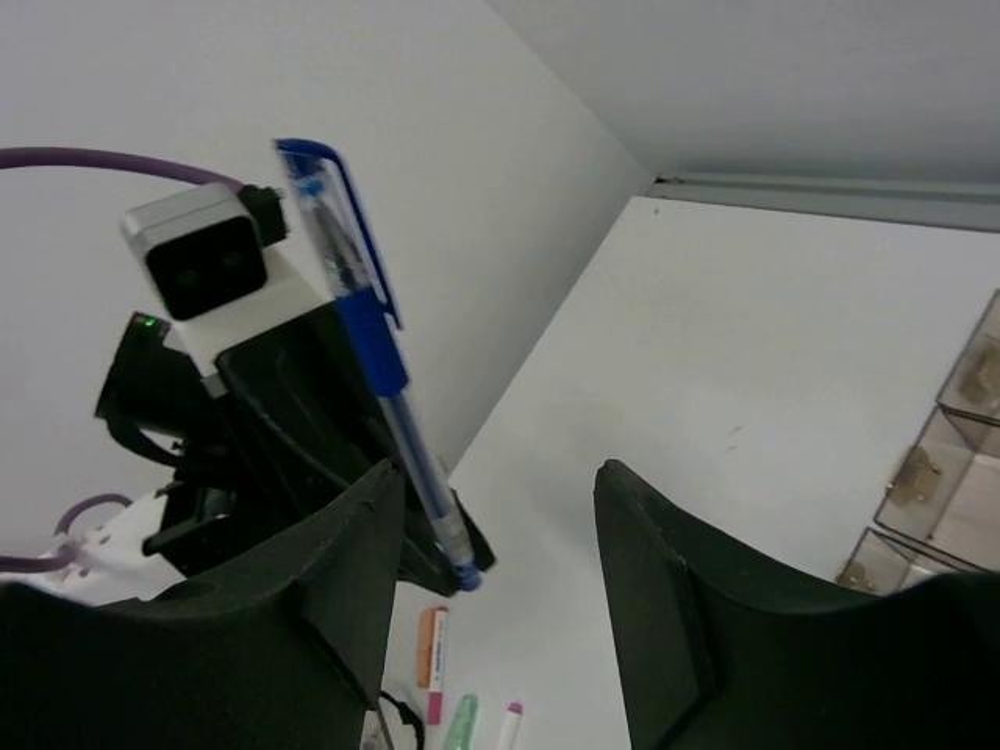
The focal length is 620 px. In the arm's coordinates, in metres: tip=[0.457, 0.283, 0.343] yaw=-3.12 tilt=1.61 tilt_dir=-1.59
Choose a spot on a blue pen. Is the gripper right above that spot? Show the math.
Blue pen: at (328, 202)
Spot straight below the gripper: (974, 736)
Gap right in the picture ≈ 0.012 m, after correcting for the viewing angle (in raw pixels, the point is left of the landing spot)
Gap up in the picture ≈ 0.035 m
Picture right, in the arm's axes = (cos(yaw), sin(yaw)) = (cos(-3.12), sin(-3.12)) = (-1.000, -0.022)
Picture up, in the arm's axes = (-sin(yaw), cos(yaw)) = (0.022, -1.000)
Move = gap right * picture right + gap up * picture up = 0.012 * (-1.000, -0.022) + 0.035 * (0.022, -1.000) = (-0.011, -0.035) m
Goal = tip + move = (0.457, 0.283) + (-0.011, -0.035) = (0.446, 0.248) m
Distance to move = sqrt((-0.011)^2 + (-0.035)^2) = 0.037 m
Lined up (within 0.02 m)? 0.037 >= 0.02, so no
